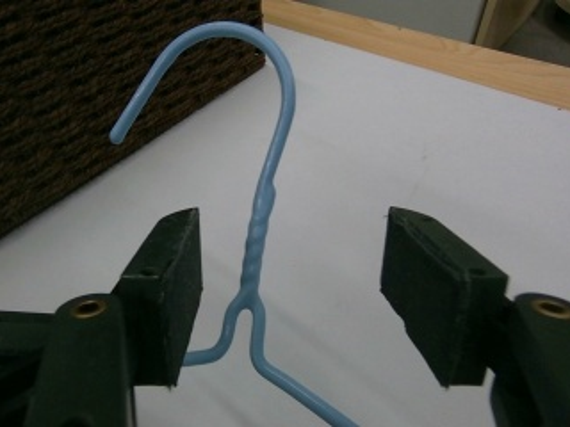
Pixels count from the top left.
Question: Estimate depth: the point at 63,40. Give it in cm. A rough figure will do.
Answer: 21 centimeters, roughly.

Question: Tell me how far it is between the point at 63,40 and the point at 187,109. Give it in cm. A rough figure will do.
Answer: My estimate is 10 centimeters.

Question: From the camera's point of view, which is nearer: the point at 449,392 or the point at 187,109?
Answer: Looks like the point at 449,392.

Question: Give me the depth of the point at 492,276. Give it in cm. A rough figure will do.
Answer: Its depth is about 7 centimeters.

